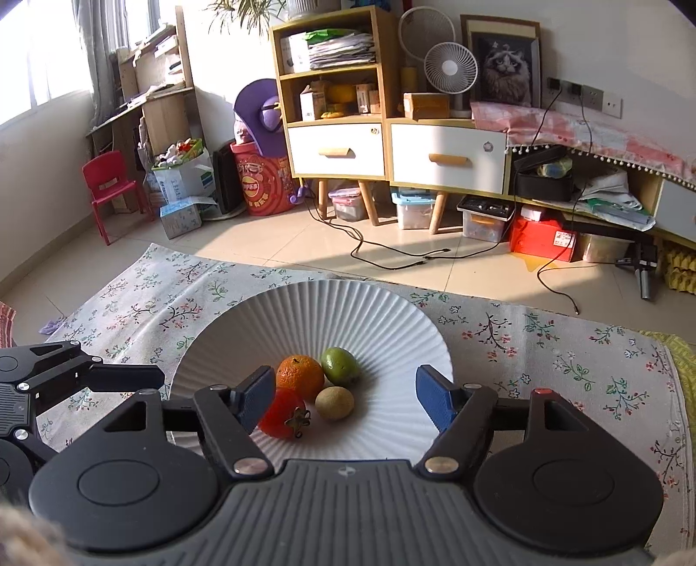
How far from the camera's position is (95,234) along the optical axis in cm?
164.9

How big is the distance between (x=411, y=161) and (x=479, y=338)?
815 millimetres

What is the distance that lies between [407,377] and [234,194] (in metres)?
1.361

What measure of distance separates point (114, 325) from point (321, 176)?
926 mm

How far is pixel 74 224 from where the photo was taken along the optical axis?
1709 millimetres

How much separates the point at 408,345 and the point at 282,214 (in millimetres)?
1211

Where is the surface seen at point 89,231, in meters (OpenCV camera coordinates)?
(-1.803, -0.455, 1.730)

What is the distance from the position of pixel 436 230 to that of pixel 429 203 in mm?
104

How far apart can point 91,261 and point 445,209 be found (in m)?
1.730

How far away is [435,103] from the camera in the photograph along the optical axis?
0.821 metres

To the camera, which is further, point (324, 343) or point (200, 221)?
point (200, 221)

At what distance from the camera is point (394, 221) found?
1.188 meters

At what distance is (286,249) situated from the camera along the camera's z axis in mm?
1114

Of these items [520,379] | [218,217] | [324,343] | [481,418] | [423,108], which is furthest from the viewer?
[218,217]

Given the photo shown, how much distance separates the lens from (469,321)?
28.8cm

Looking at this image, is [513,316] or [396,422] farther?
[513,316]

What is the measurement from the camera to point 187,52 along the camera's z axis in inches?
48.42

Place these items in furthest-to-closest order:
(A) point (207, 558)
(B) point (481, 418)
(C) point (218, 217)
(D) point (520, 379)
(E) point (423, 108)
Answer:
(C) point (218, 217) > (E) point (423, 108) > (D) point (520, 379) > (B) point (481, 418) > (A) point (207, 558)

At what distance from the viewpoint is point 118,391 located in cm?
16.6

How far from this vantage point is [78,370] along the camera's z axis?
0.463ft

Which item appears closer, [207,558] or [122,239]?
[207,558]

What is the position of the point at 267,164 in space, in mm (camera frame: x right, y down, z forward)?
(-320, -542, 1239)

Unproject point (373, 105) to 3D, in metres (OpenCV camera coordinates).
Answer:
(0.098, -0.664, 0.991)
